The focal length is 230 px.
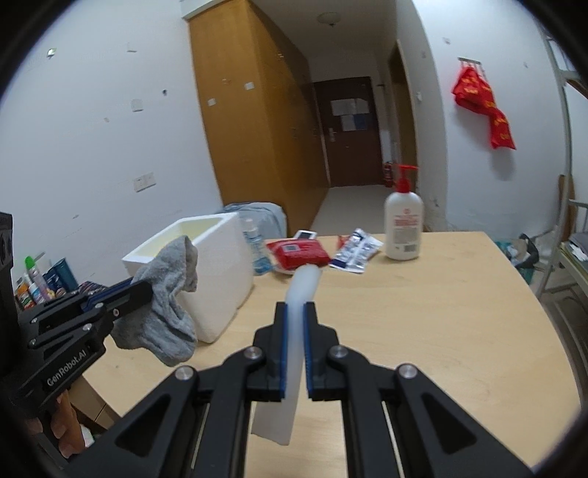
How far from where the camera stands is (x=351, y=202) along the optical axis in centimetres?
314.3

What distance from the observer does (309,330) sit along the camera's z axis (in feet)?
0.307

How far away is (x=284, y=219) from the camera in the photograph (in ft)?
5.902

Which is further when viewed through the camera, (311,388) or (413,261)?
(413,261)

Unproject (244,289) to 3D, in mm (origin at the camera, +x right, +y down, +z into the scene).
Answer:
(-96, 75, 421)

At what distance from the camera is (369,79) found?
2908mm

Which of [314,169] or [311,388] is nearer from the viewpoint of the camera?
[311,388]

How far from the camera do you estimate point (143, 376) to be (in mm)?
273

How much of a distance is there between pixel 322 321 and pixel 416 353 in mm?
156

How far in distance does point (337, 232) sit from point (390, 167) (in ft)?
6.909

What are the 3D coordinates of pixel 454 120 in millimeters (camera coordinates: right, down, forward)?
(1063, -866, 1029)

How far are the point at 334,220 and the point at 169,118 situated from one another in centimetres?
207.4

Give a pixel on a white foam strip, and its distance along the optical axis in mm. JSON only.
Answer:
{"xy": [300, 294], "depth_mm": 127}

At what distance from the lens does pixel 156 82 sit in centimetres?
102.4

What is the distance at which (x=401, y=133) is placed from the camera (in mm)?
2379

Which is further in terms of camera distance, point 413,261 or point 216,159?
point 216,159

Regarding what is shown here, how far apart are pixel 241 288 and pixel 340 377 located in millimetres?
362

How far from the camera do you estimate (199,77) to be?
1370mm
